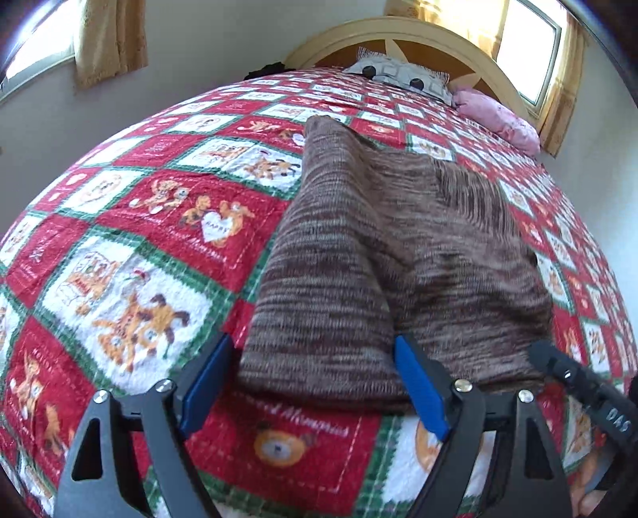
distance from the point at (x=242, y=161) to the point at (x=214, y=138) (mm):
81
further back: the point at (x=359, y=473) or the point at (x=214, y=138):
point at (x=214, y=138)
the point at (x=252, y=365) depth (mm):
96
